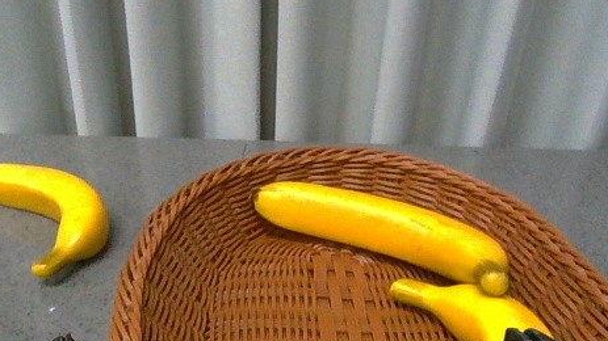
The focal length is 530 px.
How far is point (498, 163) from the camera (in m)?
0.58
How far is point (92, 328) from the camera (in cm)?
34.0
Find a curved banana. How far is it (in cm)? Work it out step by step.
Location: (411, 234)
Endpoints: (260, 187), (508, 268)
Apparent size = sqrt((508 - 260)^2 + (268 - 187)^2) = 261 px
Real size: about 17.9 cm
Depth = focal length * real size / apparent size = 530 * 17.9 / 261 = 36.3 cm
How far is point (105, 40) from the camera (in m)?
0.61
